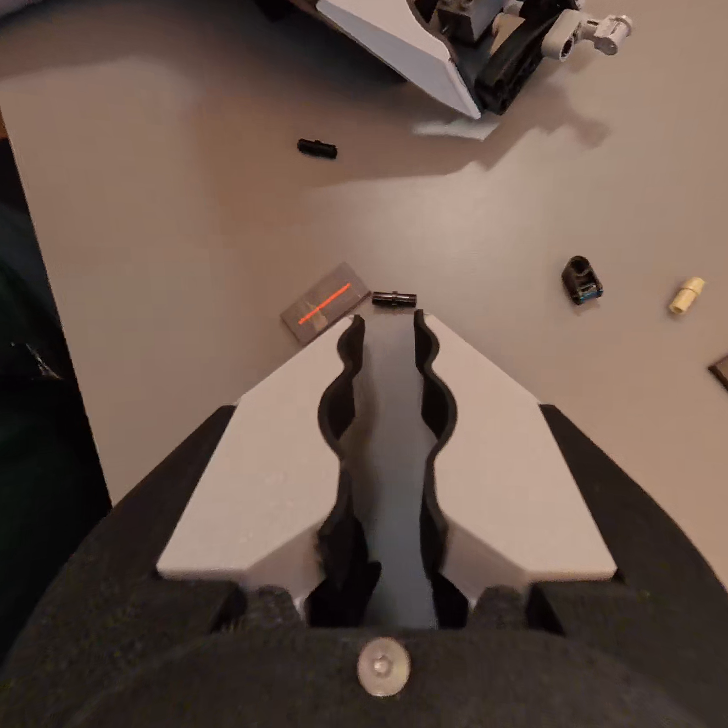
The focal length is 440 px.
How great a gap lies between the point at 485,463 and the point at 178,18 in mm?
255

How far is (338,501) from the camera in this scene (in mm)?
73

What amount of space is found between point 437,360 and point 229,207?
0.126 m

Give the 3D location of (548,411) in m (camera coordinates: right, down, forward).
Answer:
(0.039, 0.010, 0.091)

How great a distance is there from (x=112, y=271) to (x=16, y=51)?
14.6cm

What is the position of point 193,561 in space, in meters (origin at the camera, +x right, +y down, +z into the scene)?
(-0.024, 0.028, 0.066)

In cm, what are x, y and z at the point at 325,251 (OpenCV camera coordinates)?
(-1.5, -4.4, 17.4)

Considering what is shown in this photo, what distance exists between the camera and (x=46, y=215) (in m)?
0.207

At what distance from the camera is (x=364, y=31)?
14.2 cm

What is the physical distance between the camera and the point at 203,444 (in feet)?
0.282

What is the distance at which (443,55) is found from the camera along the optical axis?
0.469 ft

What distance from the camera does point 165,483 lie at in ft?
0.256

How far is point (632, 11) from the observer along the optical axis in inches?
6.57

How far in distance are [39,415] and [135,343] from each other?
50 millimetres

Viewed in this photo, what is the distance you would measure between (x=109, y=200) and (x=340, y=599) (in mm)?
190

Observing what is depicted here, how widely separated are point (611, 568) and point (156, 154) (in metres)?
0.226

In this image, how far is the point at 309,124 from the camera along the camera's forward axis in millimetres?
188

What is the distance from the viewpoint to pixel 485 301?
0.511 feet
